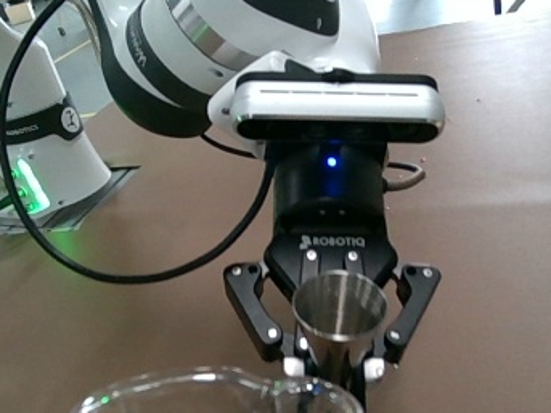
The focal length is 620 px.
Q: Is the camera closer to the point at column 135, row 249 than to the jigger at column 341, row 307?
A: No
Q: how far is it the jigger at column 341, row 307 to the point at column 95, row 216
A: approx 0.66 meters
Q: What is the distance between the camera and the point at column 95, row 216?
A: The point at column 95, row 216 sits about 0.90 meters away.
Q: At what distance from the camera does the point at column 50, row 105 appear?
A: 0.88 meters or so.
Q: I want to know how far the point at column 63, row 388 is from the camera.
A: About 0.57 meters.
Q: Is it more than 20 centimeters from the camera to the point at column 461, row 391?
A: Yes
